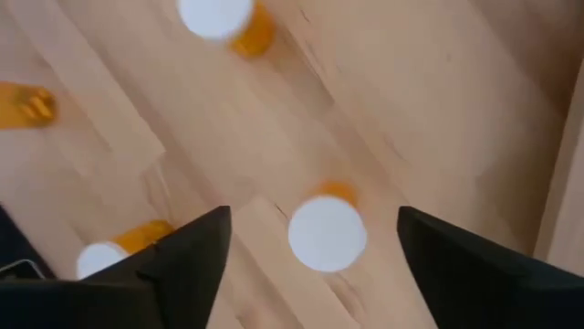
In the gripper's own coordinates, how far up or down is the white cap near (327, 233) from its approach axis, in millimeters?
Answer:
40mm down.
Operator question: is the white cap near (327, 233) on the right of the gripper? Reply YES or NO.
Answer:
YES.
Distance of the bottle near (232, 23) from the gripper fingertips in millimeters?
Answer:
122mm.
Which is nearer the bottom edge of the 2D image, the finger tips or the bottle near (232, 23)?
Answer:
The finger tips.
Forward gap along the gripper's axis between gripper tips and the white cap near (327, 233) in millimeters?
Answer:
50mm.
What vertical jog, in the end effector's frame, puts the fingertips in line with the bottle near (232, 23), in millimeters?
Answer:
73mm up.
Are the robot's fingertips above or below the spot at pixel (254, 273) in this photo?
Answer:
Above.
